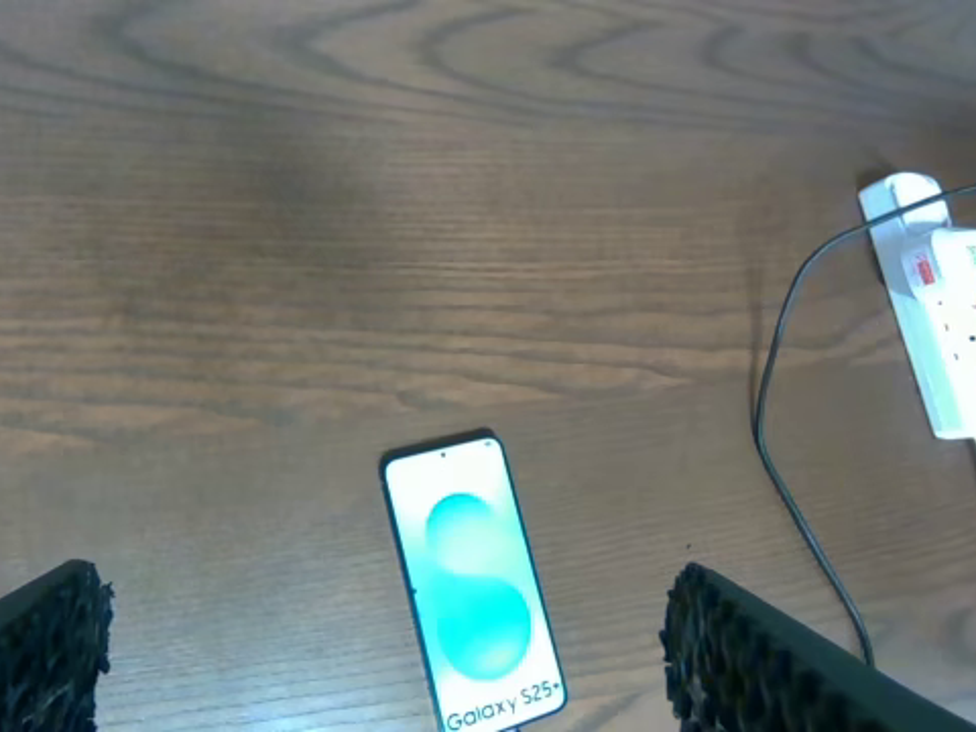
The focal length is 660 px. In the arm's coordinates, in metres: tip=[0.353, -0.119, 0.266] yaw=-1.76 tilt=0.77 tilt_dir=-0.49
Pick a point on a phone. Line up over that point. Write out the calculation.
Phone: pixel (450, 489)
Going straight down, the gripper lands at: (248, 560)
Offset right in the image ~ 0.111 m
Offset up in the image ~ 0.039 m
Image right, in the arm's axes = (cos(yaw), sin(yaw)) = (cos(-1.76), sin(-1.76)) = (-0.188, -0.982)
Image up, in the arm's axes = (-sin(yaw), cos(yaw)) = (0.982, -0.188)
Move = offset right * image right + offset up * image up = 0.111 * (-0.188, -0.982) + 0.039 * (0.982, -0.188) = (0.017, -0.116) m
New position = tip + move = (0.353, -0.119) + (0.017, -0.116) = (0.370, -0.235) m
Distance to move = sqrt(0.017**2 + (-0.116)**2) = 0.117 m
Lined up before moving (within 0.02 m)? 0.117 >= 0.02, so no
